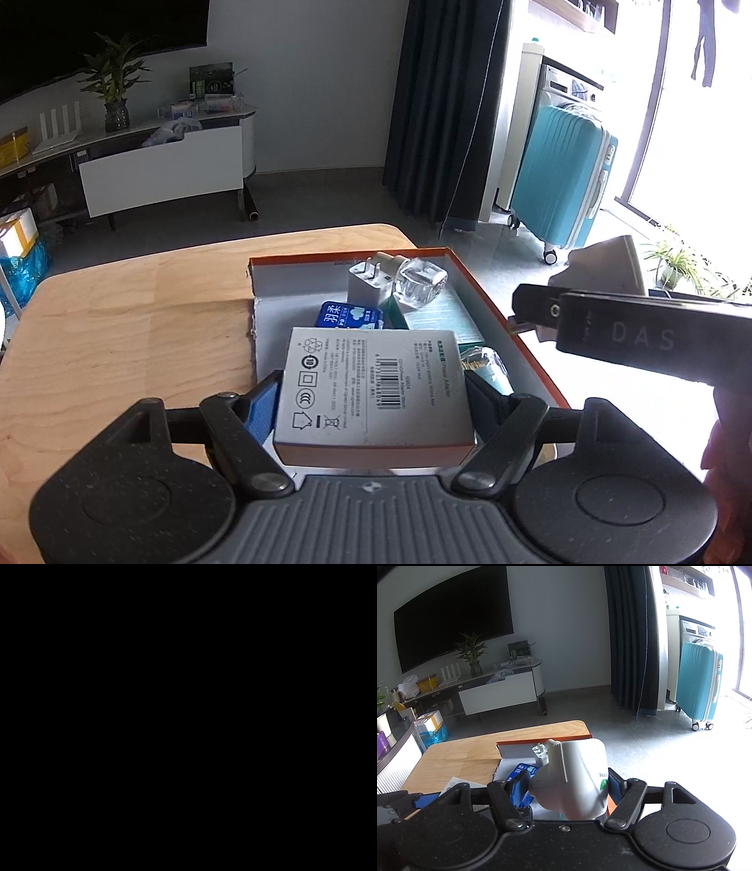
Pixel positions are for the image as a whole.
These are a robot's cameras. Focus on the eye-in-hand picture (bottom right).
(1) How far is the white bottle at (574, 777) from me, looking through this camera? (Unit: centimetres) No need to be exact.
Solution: Close to 10 cm.
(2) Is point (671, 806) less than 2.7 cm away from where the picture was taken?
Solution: No
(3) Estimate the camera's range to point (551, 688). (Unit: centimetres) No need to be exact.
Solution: Close to 164 cm.
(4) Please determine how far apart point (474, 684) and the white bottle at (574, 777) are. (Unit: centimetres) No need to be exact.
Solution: I'd say 137 cm.
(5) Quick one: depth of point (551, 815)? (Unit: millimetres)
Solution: I'd say 263 mm.
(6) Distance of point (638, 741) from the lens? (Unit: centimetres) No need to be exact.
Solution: Point (638, 741) sits about 100 cm away.
